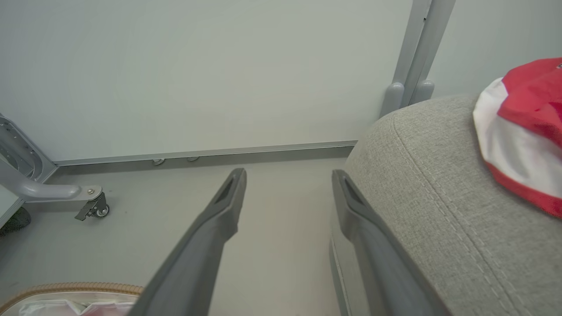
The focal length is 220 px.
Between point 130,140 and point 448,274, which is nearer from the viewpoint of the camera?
point 448,274

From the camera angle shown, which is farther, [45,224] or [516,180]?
[45,224]

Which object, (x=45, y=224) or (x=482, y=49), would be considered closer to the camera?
(x=482, y=49)

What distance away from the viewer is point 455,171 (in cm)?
15.6

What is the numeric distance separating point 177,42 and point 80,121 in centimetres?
34.8

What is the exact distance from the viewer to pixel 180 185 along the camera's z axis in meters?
0.615

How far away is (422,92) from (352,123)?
0.165 metres

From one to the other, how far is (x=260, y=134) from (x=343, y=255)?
1.202ft

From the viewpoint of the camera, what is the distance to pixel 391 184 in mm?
189

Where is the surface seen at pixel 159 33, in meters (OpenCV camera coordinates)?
(-0.230, -0.234, 0.397)

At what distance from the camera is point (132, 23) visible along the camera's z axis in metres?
0.383

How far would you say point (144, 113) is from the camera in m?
0.510

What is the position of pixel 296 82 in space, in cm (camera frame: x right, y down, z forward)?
(3.4, -16.4, 47.0)

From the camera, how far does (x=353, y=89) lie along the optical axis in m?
0.485

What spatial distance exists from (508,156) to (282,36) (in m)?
0.388

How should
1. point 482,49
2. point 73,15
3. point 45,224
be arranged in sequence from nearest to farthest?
point 73,15, point 482,49, point 45,224

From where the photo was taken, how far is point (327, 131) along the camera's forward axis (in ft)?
1.844

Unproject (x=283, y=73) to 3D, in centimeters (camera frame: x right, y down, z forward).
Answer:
(0.7, -17.9, 45.6)

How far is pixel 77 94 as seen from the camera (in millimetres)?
470

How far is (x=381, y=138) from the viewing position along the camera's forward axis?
0.226m

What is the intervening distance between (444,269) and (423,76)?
46.6 centimetres

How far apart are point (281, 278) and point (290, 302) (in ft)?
0.145

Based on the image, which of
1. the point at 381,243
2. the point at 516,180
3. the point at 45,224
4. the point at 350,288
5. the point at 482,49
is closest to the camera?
the point at 381,243
